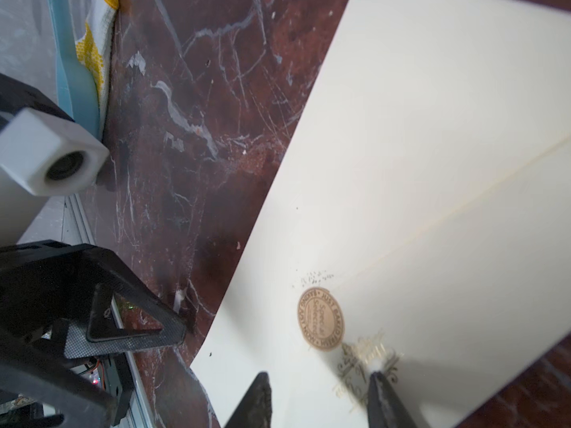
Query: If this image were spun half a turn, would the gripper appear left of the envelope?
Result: no
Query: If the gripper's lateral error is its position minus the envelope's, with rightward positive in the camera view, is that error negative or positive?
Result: negative
